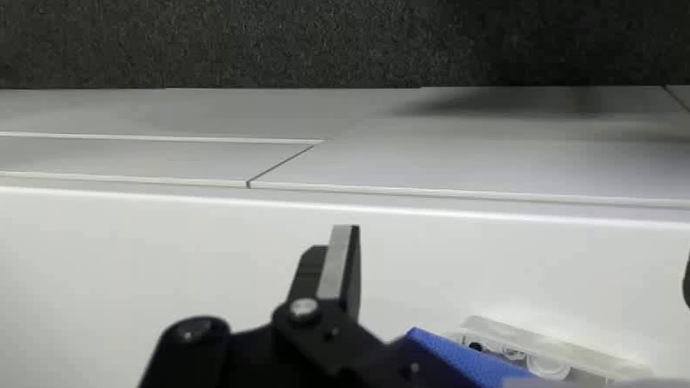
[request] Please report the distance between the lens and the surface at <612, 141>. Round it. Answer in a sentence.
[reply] The camera is separated from the surface at <612, 141> by 0.67 m.
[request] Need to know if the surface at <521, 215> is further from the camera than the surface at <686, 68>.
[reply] Nope.
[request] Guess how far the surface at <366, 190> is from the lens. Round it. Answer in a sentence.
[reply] Relative to the camera, the surface at <366, 190> sits at a depth of 0.52 m.
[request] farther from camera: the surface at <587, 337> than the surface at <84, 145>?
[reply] Nope.
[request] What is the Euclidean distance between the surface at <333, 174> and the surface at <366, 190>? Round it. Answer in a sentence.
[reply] The distance separating the surface at <333, 174> and the surface at <366, 190> is roughly 0.06 m.
